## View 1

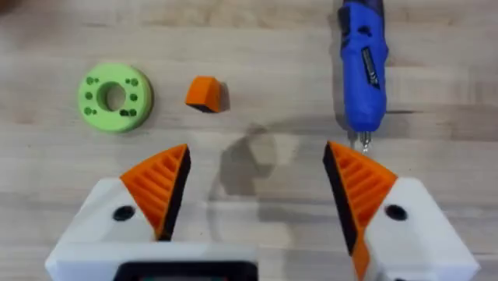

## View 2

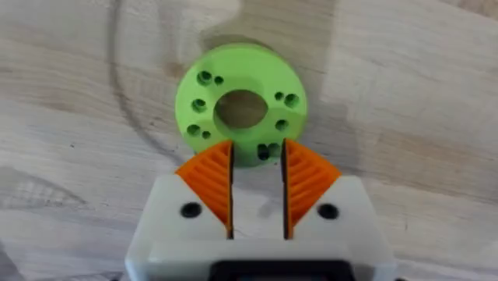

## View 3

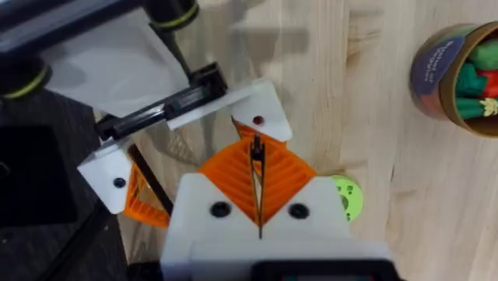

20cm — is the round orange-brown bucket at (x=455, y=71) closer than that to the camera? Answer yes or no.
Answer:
no
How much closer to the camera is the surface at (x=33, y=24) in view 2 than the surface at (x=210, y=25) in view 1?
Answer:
19.4cm
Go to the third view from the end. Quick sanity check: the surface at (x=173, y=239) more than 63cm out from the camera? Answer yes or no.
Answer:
no
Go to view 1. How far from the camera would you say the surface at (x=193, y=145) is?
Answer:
36.9cm
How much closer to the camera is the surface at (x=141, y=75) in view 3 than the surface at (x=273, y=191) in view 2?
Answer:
8.4cm
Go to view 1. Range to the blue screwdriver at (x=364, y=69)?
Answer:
32.1cm
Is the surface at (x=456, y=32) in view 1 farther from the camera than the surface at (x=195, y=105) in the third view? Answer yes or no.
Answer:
yes
